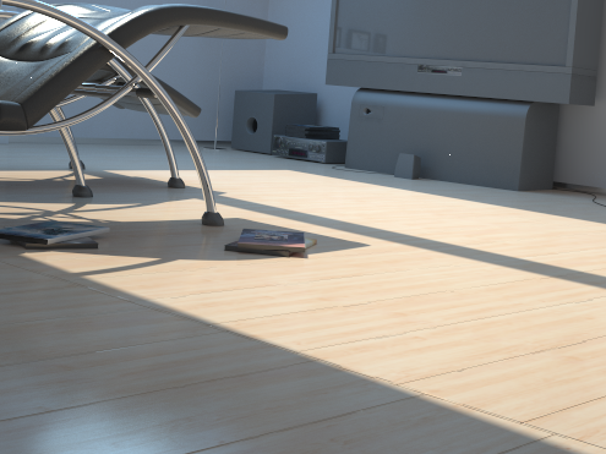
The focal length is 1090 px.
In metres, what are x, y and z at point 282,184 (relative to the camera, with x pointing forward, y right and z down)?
(5.25, -0.10, -0.21)

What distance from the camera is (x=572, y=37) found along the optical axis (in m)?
5.59

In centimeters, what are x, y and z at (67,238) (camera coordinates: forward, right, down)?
(302, -63, 3)

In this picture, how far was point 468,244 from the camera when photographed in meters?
3.60

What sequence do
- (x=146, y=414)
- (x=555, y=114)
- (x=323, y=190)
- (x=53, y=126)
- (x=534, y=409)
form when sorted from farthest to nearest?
(x=555, y=114), (x=323, y=190), (x=53, y=126), (x=534, y=409), (x=146, y=414)

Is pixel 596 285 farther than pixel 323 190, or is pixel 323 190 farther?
pixel 323 190

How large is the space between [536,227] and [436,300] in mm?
1753

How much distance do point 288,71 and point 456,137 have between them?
2.04 metres

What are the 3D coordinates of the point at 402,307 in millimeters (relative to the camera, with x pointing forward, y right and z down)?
(2471, 226, 183)

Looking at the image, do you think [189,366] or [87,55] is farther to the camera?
[87,55]

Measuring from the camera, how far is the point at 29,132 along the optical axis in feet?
10.5

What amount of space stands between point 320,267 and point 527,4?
131 inches

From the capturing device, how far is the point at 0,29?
3.75m

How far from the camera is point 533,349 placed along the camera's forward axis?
2142 millimetres

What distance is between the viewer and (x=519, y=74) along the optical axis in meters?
5.81

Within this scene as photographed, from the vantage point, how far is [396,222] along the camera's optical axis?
160 inches

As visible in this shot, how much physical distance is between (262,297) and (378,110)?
4059mm

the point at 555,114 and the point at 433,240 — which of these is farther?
the point at 555,114

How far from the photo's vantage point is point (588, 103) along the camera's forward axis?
19.0 ft

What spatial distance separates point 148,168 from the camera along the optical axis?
18.4 ft

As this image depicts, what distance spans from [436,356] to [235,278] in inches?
31.3

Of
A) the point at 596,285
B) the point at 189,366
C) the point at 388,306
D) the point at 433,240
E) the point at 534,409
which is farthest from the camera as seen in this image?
the point at 433,240

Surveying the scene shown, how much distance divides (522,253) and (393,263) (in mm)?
575
